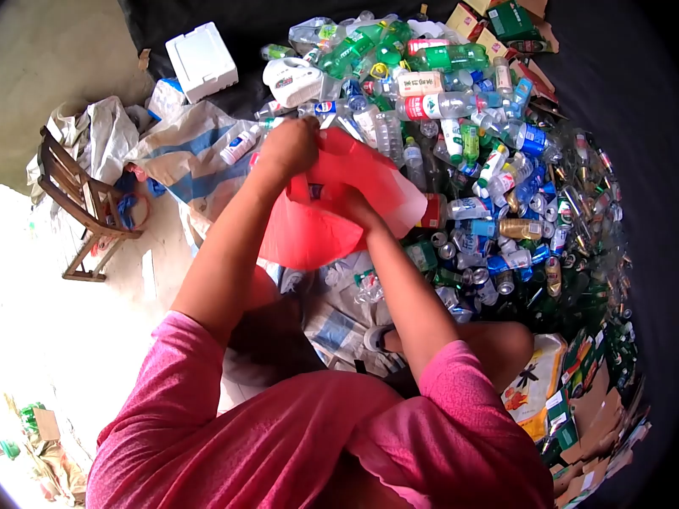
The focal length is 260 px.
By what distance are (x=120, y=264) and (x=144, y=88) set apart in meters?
0.871

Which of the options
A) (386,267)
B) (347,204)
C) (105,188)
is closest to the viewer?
(386,267)

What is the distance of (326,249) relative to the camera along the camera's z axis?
46.5cm

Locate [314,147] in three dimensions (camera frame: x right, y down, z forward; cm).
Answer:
(-3.7, -16.1, 36.8)

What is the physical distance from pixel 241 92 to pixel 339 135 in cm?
81.0

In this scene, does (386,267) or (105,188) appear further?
(105,188)

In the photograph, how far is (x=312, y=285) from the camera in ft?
2.895

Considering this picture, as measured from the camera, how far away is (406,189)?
58.1 centimetres

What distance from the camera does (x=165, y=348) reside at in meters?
0.240

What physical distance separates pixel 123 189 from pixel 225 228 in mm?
1031

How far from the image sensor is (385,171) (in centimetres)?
59.3

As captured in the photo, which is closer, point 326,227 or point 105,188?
point 326,227

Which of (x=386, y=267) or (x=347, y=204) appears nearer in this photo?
(x=386, y=267)

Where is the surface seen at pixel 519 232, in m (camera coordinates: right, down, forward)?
(0.617, -0.066, 0.738)

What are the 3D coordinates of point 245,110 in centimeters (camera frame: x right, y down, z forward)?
(-39.3, -61.5, 94.2)

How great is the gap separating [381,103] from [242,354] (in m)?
0.906

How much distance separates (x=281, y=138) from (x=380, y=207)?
0.368m

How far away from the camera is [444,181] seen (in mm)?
869

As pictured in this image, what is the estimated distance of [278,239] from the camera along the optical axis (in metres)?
0.656

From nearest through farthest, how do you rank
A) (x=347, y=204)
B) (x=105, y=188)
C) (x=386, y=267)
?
(x=386, y=267)
(x=347, y=204)
(x=105, y=188)

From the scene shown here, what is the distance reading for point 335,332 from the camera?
865mm

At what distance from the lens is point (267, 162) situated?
0.327 metres

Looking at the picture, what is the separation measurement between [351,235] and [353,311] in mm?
508
